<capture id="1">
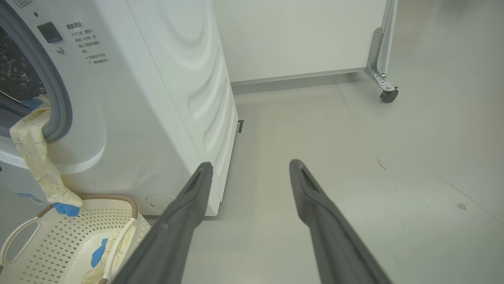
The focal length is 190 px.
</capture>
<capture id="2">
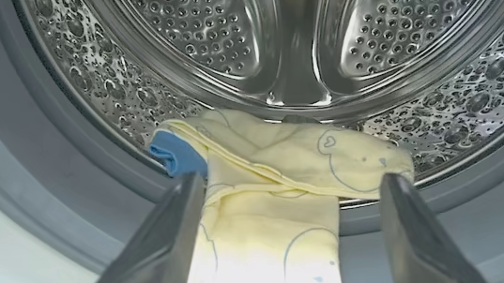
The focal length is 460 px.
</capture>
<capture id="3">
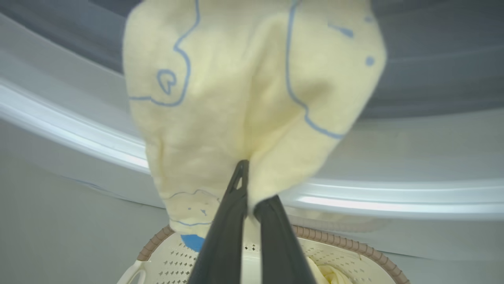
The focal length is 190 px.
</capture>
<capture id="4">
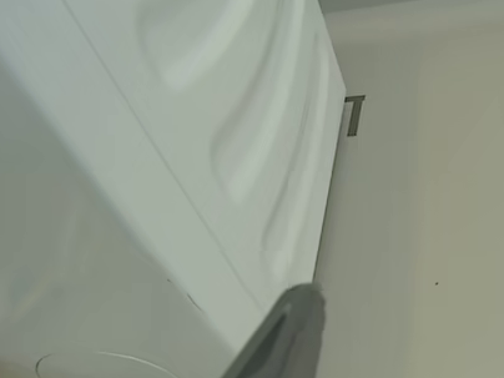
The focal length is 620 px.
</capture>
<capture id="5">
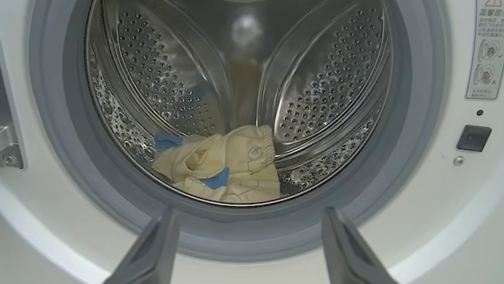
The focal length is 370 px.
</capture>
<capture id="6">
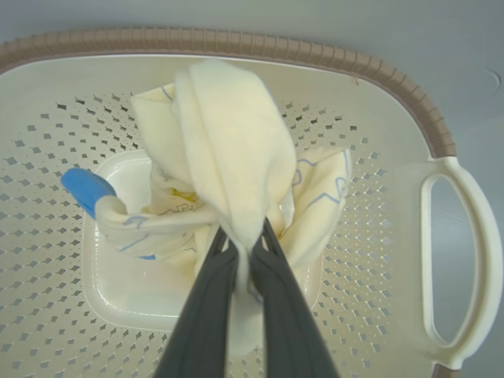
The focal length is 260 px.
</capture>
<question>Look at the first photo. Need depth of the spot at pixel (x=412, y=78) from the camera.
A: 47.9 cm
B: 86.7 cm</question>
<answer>B: 86.7 cm</answer>
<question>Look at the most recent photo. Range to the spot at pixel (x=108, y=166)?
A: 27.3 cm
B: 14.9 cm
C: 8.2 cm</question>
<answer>A: 27.3 cm</answer>
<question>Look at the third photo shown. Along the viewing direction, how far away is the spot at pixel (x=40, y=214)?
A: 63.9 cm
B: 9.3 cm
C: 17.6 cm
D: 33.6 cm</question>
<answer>D: 33.6 cm</answer>
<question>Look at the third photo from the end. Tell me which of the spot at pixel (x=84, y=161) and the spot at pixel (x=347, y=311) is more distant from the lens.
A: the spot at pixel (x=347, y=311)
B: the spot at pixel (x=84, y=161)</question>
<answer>A: the spot at pixel (x=347, y=311)</answer>
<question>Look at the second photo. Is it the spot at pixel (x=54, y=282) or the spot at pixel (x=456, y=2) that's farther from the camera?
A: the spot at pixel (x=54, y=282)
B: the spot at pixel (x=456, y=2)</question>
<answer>B: the spot at pixel (x=456, y=2)</answer>
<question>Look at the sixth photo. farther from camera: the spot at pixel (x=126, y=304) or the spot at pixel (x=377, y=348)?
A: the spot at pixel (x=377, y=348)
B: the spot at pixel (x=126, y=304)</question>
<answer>B: the spot at pixel (x=126, y=304)</answer>
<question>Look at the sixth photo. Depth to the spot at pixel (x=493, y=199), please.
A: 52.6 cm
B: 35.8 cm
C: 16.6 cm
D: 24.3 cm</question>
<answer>B: 35.8 cm</answer>
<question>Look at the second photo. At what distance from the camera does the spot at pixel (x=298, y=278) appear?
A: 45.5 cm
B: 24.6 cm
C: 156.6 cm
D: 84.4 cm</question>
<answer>B: 24.6 cm</answer>
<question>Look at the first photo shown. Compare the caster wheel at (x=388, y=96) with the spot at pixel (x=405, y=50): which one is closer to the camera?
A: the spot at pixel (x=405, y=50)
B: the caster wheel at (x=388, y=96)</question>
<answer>B: the caster wheel at (x=388, y=96)</answer>
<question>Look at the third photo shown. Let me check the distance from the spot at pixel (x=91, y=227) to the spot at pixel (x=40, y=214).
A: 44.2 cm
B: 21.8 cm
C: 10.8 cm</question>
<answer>C: 10.8 cm</answer>
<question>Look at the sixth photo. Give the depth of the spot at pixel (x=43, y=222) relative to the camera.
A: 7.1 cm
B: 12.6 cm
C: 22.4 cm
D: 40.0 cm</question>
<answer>C: 22.4 cm</answer>
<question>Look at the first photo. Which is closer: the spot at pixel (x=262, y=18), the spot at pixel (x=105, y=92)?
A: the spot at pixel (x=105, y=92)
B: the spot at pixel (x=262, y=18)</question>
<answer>A: the spot at pixel (x=105, y=92)</answer>
